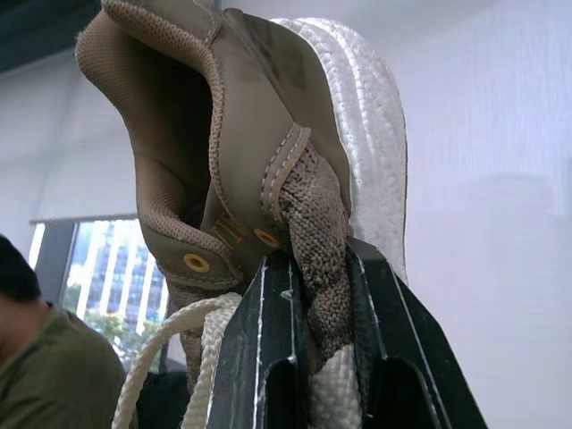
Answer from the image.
[INFO] the surface at (211, 281)/the surface at (292, 264) farther from lens: The surface at (211, 281).
[INFO] estimated depth of the surface at (194, 266): 10cm.
[INFO] depth reading for the surface at (159, 238): 10cm.
[INFO] range the surface at (159, 238) to the surface at (241, 341): 5cm.
